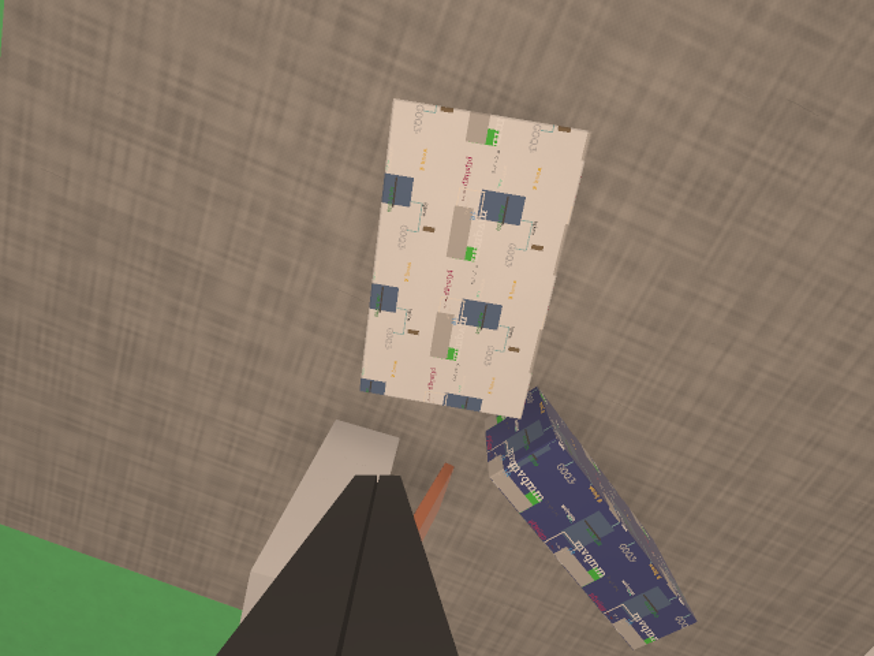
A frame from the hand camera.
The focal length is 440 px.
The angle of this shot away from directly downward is 18 degrees.
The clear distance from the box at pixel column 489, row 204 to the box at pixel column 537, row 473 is 26 mm.
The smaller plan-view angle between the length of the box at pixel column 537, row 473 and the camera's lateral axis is 53 degrees.
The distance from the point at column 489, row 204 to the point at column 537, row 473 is 151 mm.
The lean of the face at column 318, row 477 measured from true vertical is 0 degrees.
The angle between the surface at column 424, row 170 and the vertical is 90 degrees.
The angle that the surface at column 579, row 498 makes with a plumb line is 90 degrees.
